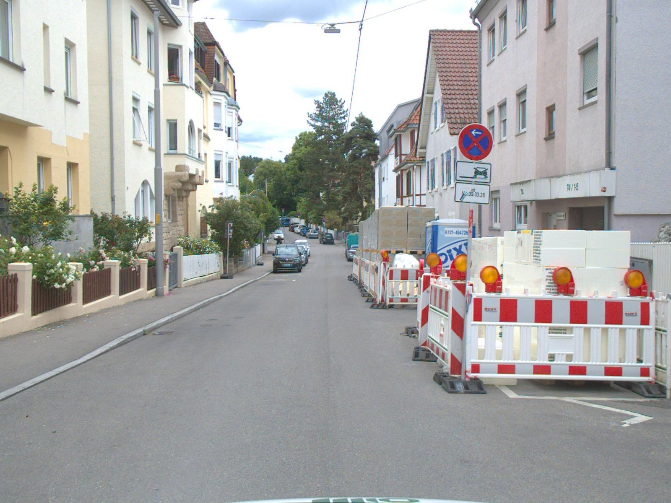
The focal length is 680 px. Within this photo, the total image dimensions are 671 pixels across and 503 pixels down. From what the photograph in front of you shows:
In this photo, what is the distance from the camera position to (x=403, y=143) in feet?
166

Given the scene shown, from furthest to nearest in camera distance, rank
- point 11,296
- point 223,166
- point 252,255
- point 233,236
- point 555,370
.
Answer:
point 252,255
point 223,166
point 233,236
point 11,296
point 555,370

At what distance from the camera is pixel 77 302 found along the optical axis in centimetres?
1486

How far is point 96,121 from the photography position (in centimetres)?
2503

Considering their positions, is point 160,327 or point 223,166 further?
point 223,166

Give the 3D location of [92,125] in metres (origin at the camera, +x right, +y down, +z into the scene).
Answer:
(-8.97, -4.42, 24.89)

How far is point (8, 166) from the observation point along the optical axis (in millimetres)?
16009

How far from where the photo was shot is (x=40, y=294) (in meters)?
13.0

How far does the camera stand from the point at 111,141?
25.1 meters

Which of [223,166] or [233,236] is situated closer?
[233,236]

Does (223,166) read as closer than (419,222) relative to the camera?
No

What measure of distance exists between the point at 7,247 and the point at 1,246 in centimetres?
221

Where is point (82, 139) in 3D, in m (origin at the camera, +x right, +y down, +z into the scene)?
(-7.76, -3.26, 20.70)

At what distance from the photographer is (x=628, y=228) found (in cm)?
1409

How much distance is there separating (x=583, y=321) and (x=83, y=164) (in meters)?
17.2

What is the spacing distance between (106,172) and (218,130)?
20.1m

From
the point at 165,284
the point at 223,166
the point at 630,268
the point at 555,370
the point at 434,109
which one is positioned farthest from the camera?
the point at 223,166

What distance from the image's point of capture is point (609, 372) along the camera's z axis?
764 centimetres

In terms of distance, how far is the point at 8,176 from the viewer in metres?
16.0

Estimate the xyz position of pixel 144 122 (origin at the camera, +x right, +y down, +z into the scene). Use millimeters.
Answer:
(-7869, -5055, 27787)

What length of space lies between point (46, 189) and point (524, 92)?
1404 centimetres

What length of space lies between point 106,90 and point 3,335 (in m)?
15.7

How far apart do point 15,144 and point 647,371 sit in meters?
14.7
